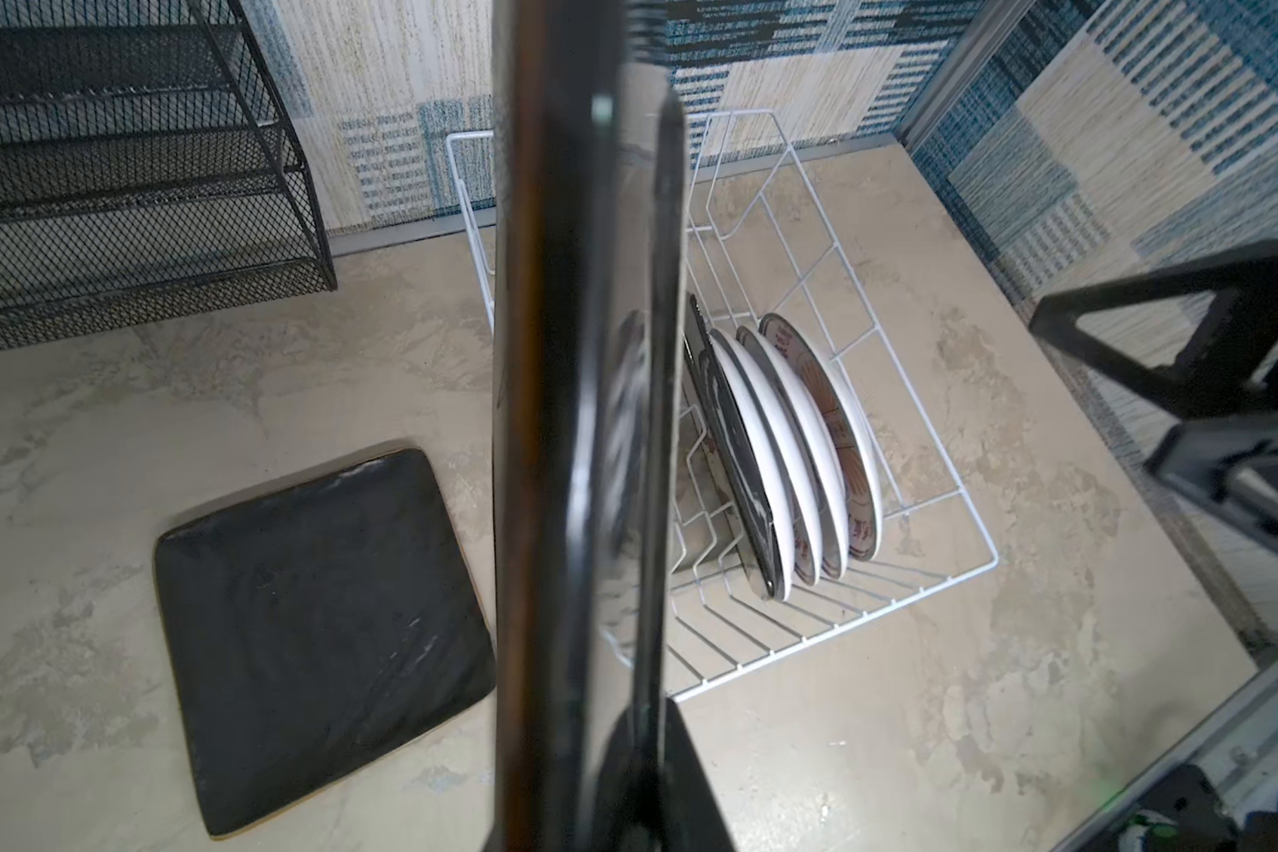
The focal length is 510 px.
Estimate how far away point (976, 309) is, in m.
0.635
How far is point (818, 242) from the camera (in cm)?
62.7
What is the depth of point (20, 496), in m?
0.385
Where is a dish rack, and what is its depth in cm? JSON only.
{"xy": [764, 247], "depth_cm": 60.9}
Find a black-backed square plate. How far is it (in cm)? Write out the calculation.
Pixel: (327, 633)
Opposite edges: (269, 494), (359, 766)
Size in pixels = √((359 - 269)² + (766 - 494)²) = 287 px
True size ≈ 20.1 cm
Distance = focal length · true size / size in pixels = 510 · 20.1 / 287 = 35.7 cm
